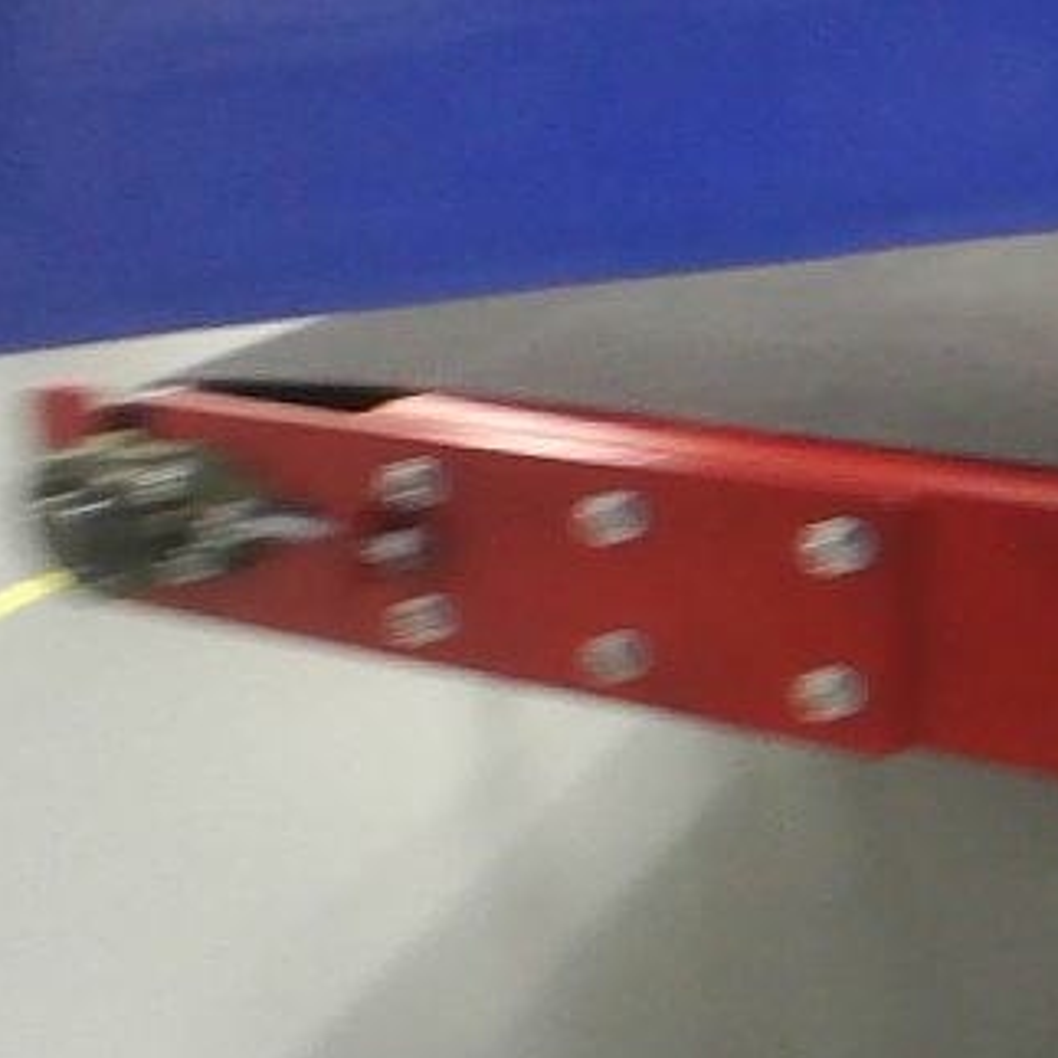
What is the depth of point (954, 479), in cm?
53.9
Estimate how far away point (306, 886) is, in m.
1.68
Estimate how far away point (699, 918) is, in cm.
161.9
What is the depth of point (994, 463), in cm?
55.0
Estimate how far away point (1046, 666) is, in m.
0.54
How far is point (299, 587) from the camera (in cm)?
66.4
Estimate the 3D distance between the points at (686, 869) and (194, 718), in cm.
67.2
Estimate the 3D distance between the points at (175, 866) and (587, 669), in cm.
125.4
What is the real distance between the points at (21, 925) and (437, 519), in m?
1.24
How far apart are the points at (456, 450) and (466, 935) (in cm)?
107.9
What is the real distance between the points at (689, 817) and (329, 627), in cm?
116.7
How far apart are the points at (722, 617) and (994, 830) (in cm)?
122.9
